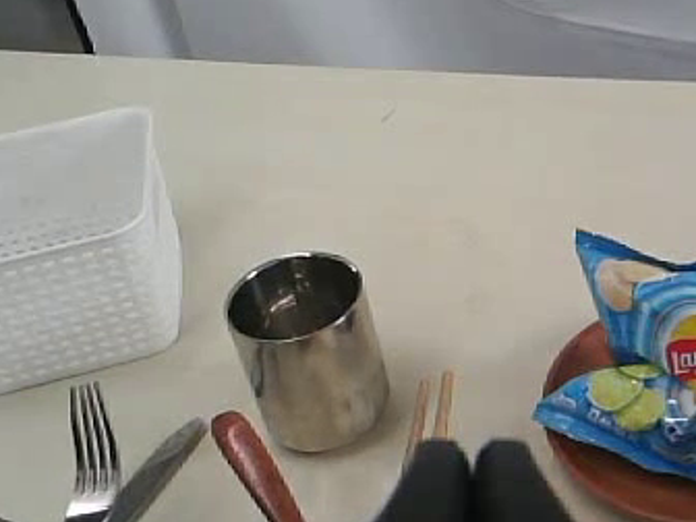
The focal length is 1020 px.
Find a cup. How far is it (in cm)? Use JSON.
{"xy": [297, 313], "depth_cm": 52.2}
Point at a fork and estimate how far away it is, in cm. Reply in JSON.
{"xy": [81, 510], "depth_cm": 49.1}
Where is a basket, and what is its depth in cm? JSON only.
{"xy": [7, 262], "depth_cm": 53.3}
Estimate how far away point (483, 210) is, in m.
0.651
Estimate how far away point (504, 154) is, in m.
0.701
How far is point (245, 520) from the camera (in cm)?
47.9
